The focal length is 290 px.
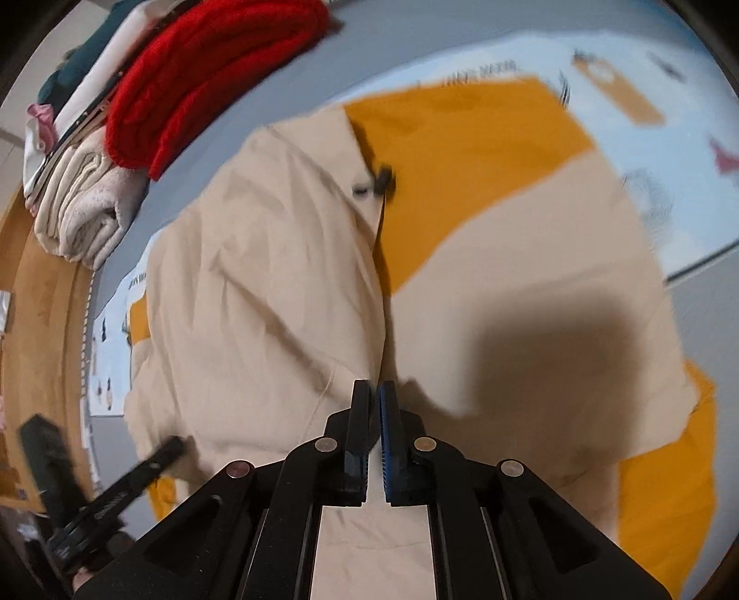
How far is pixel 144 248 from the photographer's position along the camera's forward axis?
43.5cm

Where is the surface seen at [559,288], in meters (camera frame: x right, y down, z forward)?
(0.098, -0.013, 0.124)

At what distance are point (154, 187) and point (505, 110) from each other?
29.55 inches

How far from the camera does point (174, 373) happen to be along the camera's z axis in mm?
207

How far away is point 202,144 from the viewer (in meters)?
0.43

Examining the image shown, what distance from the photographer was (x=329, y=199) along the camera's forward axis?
0.17 meters

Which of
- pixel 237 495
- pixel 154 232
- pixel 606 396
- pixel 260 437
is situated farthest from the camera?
pixel 154 232

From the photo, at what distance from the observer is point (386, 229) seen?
0.17 m

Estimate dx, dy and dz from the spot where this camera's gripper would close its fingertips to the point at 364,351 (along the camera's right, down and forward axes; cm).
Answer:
(-0.4, -1.7, 1.3)

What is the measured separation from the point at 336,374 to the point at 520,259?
116 millimetres

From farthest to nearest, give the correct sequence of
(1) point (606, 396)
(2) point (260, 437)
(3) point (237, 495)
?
(2) point (260, 437), (1) point (606, 396), (3) point (237, 495)

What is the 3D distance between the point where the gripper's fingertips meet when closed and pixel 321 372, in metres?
0.04

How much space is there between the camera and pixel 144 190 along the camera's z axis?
0.55 meters

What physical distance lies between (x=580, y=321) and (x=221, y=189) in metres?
0.29

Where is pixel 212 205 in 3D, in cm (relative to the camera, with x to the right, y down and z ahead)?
(-14.9, -10.2, 22.5)

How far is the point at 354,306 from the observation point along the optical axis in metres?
0.15

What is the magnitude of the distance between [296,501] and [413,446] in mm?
39

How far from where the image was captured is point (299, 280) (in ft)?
0.53

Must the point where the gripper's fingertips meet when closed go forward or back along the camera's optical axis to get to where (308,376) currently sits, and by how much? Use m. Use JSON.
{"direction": "forward", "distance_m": 0.023}

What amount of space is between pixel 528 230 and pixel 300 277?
0.13m

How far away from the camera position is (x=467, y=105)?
0.17 meters

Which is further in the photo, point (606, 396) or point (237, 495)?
point (606, 396)

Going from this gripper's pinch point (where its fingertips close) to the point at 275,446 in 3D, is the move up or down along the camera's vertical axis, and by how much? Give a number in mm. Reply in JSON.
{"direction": "down", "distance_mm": 44}

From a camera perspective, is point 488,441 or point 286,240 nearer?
point 488,441

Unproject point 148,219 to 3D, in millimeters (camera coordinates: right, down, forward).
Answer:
(-497, -209, 468)

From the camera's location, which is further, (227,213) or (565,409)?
(227,213)

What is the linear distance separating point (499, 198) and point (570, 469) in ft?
0.51
